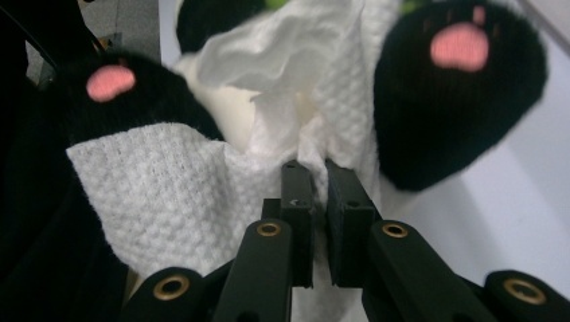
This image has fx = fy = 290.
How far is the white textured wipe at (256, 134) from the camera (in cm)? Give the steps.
Actual size: about 11.0 cm
Edge pixels: (89, 198), (371, 90)
Size in pixels = sqrt((371 - 89)^2 + (198 - 90)^2) = 302 px
Depth = focal length * actual size / size in pixels = 290 * 11.0 / 302 = 10.6 cm
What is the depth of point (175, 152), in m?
0.11
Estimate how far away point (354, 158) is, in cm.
9.9
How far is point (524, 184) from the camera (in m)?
0.18
